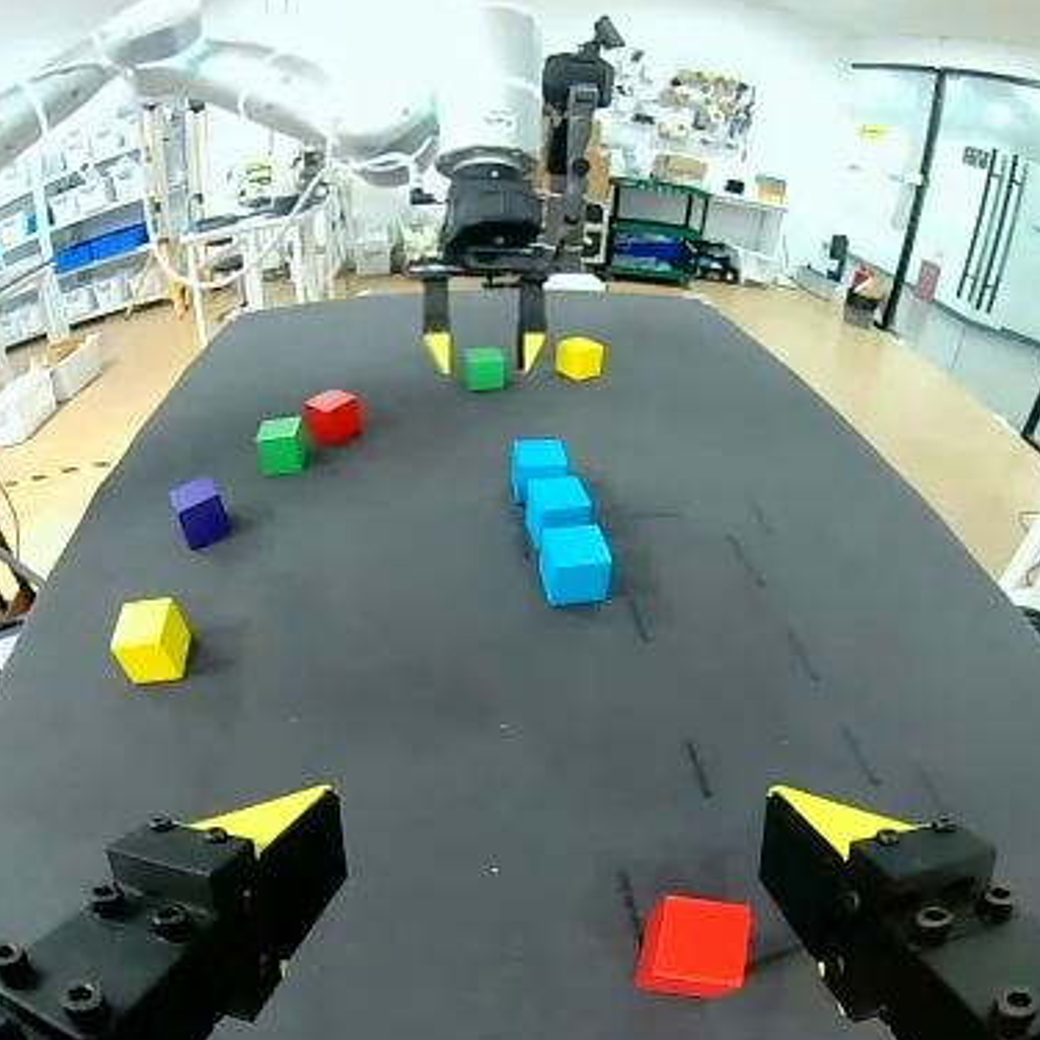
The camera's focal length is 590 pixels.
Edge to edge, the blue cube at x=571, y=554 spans 3.6 cm.
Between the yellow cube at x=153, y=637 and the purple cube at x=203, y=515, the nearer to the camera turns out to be the yellow cube.
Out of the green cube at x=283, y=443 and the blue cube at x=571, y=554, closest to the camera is the blue cube.
